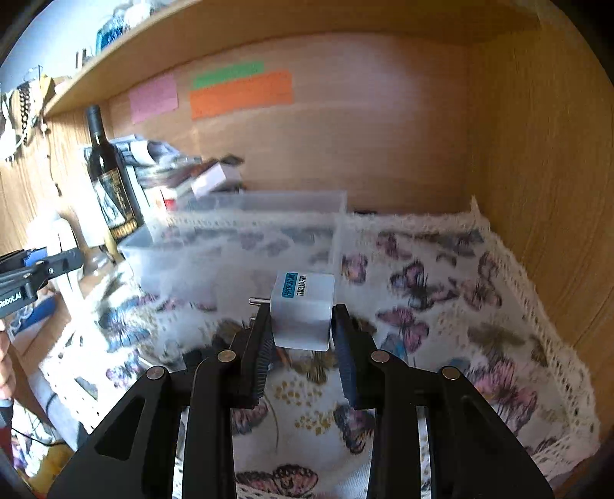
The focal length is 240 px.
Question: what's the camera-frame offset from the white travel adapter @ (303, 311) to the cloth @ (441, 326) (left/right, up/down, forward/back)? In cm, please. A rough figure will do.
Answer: right: 13, down: 4, forward: 9

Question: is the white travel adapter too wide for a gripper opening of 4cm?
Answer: no

